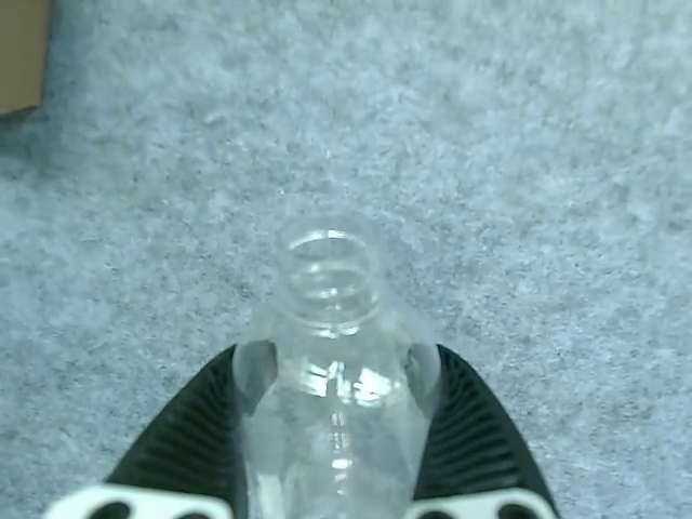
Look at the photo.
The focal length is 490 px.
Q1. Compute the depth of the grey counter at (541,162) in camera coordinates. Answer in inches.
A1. ~5.7in

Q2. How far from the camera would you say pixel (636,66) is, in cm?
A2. ~13.3cm

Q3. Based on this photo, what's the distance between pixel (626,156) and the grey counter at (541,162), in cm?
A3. ~2.4cm

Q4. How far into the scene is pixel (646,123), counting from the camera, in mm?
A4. ~139mm

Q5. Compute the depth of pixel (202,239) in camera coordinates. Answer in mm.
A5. ~164mm

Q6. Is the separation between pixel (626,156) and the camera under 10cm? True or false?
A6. false

